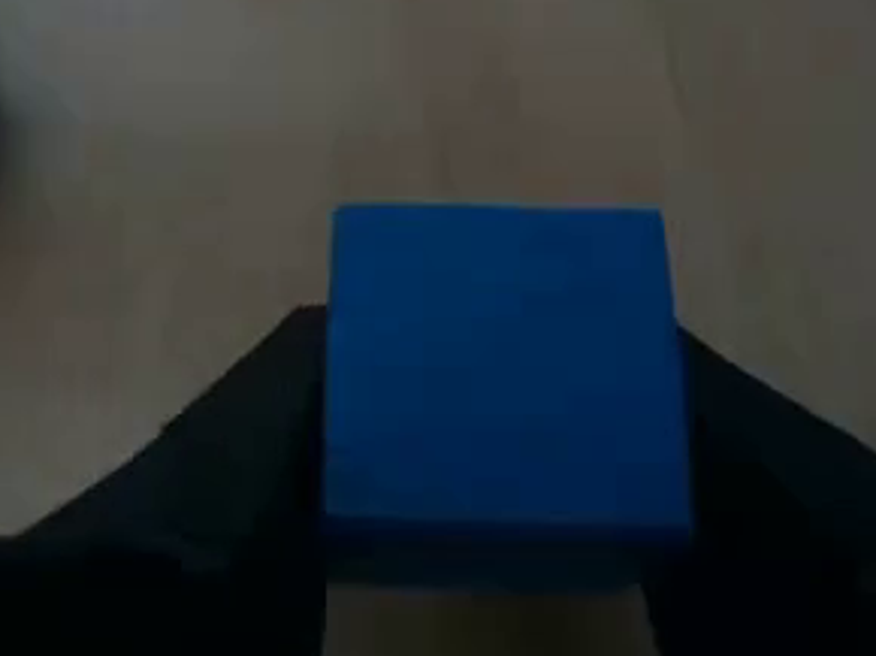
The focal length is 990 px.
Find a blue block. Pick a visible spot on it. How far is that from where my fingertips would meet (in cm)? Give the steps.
Where the fingertips would meet: pixel (481, 354), depth ≈ 10.9 cm
Blue block: pixel (505, 482), depth ≈ 7.5 cm
Ahead = object depth - fingertip depth = 7.5 - 10.9 = -3.4 cm
Right of the fingertips ≈ -0.1 cm
Down from the fingertips ≈ 0.4 cm
Distance = √(ahead² + right² + down²) = √((-3.4)² + (-0.1)² + 0.4²) = 3.4 cm
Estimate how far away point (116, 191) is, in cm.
14.0
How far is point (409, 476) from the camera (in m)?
0.076
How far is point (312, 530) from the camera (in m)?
0.085
